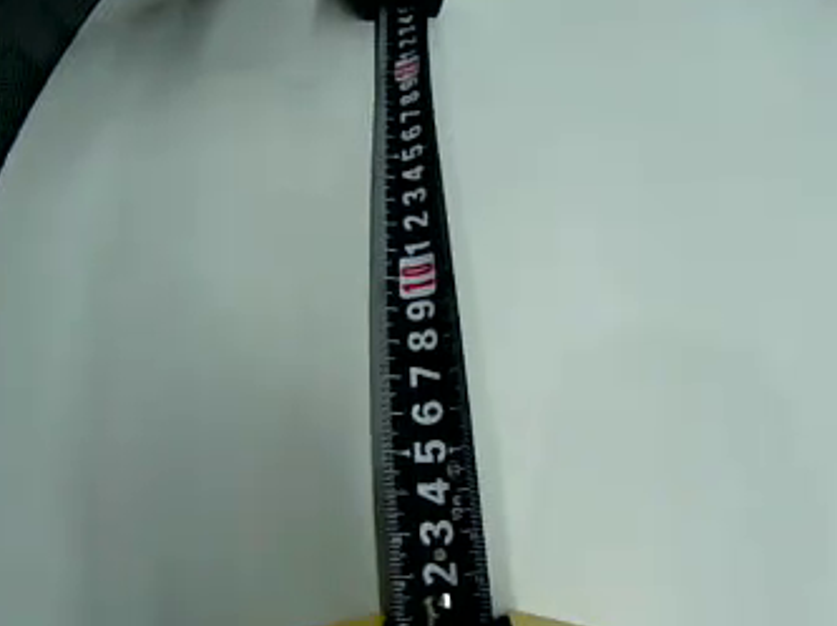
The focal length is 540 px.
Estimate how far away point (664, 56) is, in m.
0.202
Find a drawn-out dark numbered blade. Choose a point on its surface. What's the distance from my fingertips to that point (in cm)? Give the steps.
Where the fingertips would meet: pixel (446, 613), depth ≈ 12.5 cm
Drawn-out dark numbered blade: pixel (428, 504), depth ≈ 12.2 cm
Ahead = object depth - fingertip depth = 12.2 - 12.5 = -0.3 cm
Right of the fingertips ≈ -0.4 cm
Down from the fingertips ≈ -3.0 cm
Total distance = √(ahead² + right² + down²) = √((-0.3)² + (-0.4)² + (-3.0)²) = 3.0 cm
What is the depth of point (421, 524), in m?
0.120
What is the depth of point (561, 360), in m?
0.149
